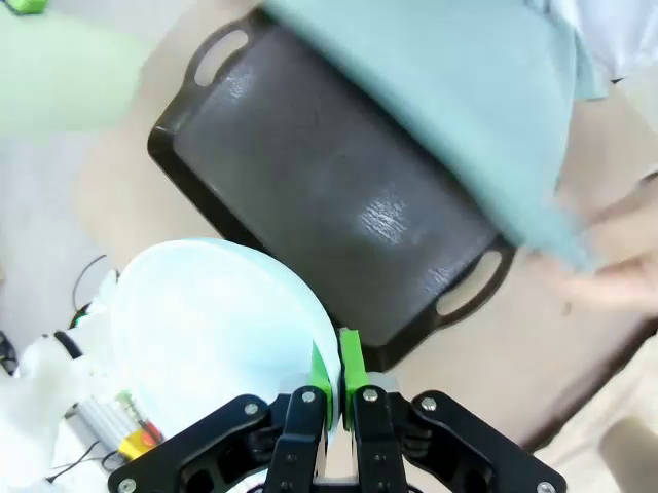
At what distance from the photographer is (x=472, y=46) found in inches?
13.43

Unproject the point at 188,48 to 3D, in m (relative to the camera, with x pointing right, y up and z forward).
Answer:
(-0.191, 0.270, 0.413)

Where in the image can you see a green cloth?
[441,114]

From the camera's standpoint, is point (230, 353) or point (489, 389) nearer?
point (230, 353)

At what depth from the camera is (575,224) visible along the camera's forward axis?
1.109ft

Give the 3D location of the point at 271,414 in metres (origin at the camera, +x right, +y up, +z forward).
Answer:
(-0.019, -0.049, 0.106)

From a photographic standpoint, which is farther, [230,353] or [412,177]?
[412,177]

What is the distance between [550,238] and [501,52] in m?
0.207

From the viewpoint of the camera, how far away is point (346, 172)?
0.381 m

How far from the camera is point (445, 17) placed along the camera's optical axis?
34.4 centimetres

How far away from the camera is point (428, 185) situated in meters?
0.366

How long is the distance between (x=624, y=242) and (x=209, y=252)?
1.351 ft

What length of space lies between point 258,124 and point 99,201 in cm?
27.0

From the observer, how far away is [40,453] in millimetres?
287

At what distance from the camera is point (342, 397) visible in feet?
0.396

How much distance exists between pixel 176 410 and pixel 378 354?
0.250 metres

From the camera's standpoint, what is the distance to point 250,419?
0.099 m

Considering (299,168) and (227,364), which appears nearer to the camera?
(227,364)

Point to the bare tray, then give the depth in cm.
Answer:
(320, 195), 38.9 cm
